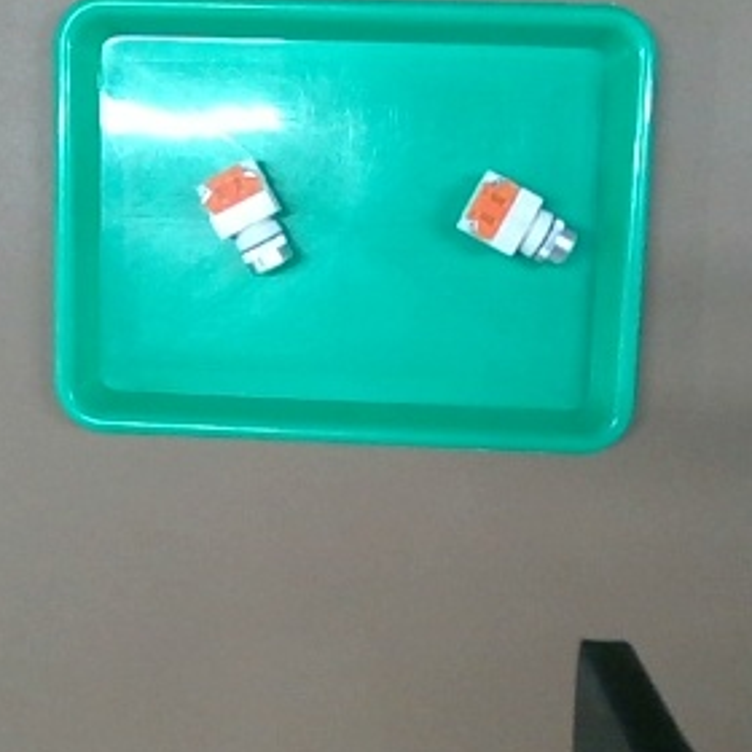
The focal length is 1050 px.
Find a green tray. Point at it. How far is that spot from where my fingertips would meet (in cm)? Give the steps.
Where the fingertips would meet: pixel (270, 700), depth ≈ 16.4 cm
Green tray: pixel (355, 380), depth ≈ 62.9 cm
Forward = object depth − fingertip depth = 62.9 − 16.4 = 46.5 cm
Right of the fingertips ≈ 2.2 cm
Down from the fingertips ≈ -1.8 cm
Total distance = √(forward² + right² + down²) = √(46.5² + 2.2² + (-1.8)²) = 46.6 cm
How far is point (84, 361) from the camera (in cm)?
62.5
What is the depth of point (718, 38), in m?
0.59
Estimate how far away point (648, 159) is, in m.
0.58
